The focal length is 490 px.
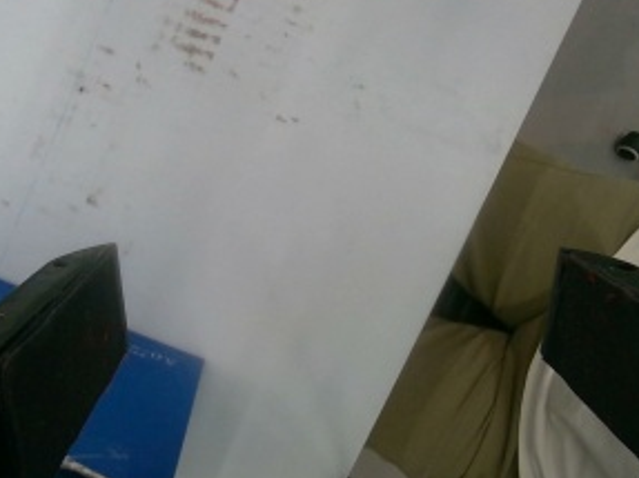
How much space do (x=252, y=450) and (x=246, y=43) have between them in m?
0.30

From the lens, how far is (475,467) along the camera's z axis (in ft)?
1.71

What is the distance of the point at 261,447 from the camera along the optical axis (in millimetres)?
363

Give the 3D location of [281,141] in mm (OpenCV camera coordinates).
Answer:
(-28, -71, 349)

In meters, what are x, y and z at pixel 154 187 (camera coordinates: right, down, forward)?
(-0.118, -0.036, 0.336)

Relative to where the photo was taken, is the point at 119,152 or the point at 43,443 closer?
the point at 43,443

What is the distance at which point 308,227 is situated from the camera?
35.5 cm

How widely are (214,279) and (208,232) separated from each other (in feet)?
0.11

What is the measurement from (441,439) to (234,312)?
1.000 ft

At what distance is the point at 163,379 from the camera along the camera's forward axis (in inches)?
11.44

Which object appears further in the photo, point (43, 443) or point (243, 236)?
point (243, 236)

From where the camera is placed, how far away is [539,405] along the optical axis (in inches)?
19.07

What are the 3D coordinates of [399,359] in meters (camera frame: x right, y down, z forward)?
(0.060, 0.091, 0.374)

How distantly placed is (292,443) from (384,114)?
0.26 m

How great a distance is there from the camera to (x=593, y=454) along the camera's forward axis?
1.459ft

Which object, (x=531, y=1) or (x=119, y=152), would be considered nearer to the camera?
(x=119, y=152)

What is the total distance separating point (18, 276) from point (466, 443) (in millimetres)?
455

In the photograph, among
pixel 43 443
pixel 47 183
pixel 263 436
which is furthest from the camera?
pixel 263 436

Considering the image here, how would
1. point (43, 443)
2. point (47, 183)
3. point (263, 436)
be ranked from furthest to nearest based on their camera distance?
1. point (263, 436)
2. point (47, 183)
3. point (43, 443)

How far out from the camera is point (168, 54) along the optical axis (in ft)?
1.09

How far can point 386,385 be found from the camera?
1.229ft

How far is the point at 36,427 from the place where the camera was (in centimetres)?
6.6

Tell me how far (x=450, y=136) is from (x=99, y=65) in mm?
260
